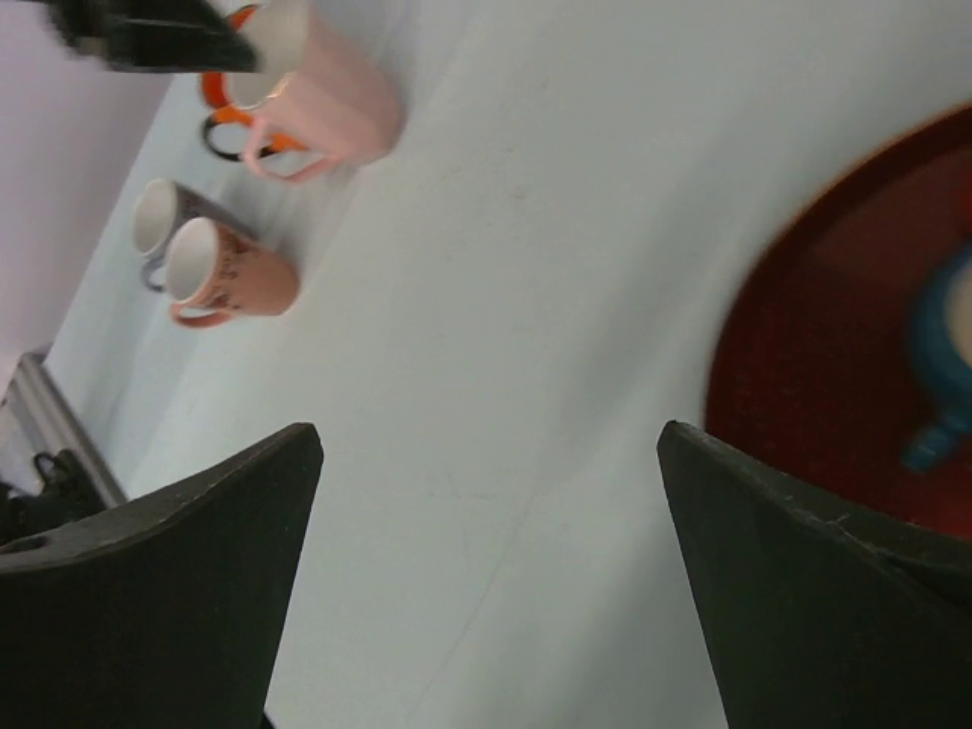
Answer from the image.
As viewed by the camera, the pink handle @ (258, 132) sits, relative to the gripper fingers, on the left.
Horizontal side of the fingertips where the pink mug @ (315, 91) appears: left
